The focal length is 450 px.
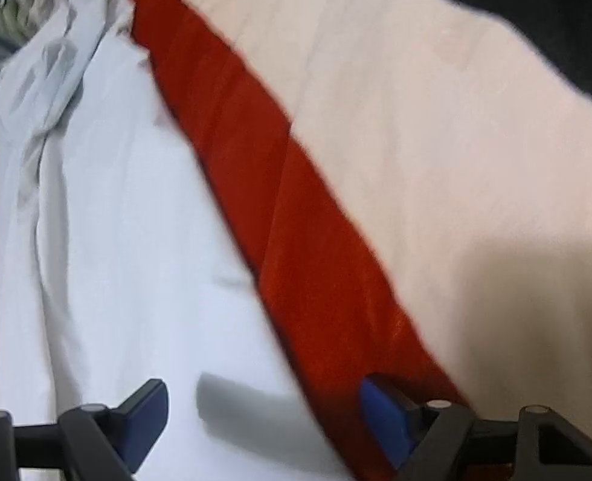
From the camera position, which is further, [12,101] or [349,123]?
[12,101]

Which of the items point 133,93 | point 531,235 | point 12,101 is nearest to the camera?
point 531,235

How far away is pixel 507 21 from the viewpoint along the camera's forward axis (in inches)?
7.05

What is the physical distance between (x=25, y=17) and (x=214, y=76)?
4.322 ft

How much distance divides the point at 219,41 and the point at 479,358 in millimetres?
270

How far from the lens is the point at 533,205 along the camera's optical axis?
5.49 inches

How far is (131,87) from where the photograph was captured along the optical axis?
12.94 inches

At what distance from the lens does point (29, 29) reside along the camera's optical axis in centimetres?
113.9

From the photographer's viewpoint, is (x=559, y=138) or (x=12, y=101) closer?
(x=559, y=138)

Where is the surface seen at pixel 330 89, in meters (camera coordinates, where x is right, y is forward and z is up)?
(0.018, 0.221, 0.077)

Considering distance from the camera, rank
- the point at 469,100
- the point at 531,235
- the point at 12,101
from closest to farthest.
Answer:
the point at 531,235 → the point at 469,100 → the point at 12,101

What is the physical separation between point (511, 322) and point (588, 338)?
2.6cm

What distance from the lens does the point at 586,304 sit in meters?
0.117

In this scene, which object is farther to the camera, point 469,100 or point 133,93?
point 133,93

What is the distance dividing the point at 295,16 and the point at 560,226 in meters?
0.213

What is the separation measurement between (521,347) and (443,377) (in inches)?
1.08

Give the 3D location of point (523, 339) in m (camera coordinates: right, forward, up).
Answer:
(0.072, 0.125, -0.029)

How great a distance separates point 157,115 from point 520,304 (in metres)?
0.250

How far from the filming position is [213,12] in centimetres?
32.0

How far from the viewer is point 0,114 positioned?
506 mm

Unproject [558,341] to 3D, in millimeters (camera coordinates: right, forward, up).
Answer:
(81, 119, -29)

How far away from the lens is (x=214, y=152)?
0.799 feet

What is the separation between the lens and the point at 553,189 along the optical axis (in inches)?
5.41
